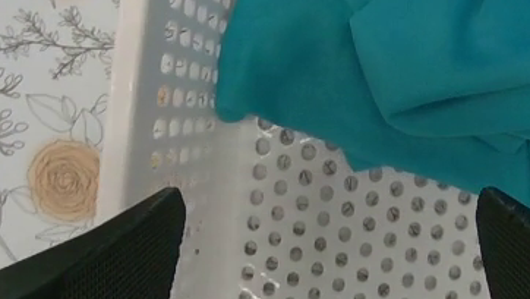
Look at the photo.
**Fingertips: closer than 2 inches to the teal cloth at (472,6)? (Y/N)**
N

